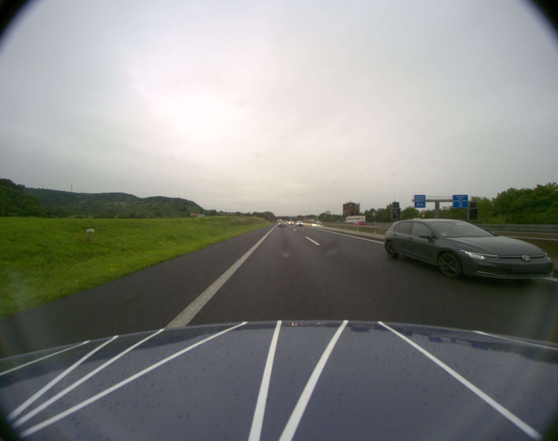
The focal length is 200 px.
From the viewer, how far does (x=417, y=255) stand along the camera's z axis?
232 inches

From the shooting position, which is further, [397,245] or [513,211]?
[513,211]

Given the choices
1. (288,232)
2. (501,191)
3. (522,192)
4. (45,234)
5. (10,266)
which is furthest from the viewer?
(501,191)

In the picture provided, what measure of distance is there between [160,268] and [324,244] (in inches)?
359

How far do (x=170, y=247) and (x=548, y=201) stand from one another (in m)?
79.1

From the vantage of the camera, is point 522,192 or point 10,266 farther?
point 522,192

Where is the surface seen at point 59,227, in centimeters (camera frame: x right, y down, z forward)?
(-1363, 33, 1213)

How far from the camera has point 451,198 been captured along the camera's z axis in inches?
2098

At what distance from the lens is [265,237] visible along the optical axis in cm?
1976

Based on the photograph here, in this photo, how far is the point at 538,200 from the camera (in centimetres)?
4789

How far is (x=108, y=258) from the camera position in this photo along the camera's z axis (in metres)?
9.45

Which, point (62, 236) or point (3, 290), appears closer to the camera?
point (3, 290)

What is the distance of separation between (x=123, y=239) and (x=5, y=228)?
471cm

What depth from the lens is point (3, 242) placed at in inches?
323

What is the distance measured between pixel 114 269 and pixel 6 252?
4001mm

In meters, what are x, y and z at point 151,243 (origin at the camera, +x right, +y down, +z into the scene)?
(-8.66, 1.41, 13.17)

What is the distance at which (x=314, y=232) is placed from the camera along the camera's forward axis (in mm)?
24722

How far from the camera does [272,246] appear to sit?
41.7 ft

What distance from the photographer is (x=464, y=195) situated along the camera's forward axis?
52028 mm

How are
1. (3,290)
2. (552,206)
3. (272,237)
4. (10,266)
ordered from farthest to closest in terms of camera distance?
1. (552,206)
2. (272,237)
3. (10,266)
4. (3,290)

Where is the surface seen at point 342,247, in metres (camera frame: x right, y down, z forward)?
(3.62, 1.45, 11.34)

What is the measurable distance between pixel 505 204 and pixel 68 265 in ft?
294

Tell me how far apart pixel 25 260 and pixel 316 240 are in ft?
47.9
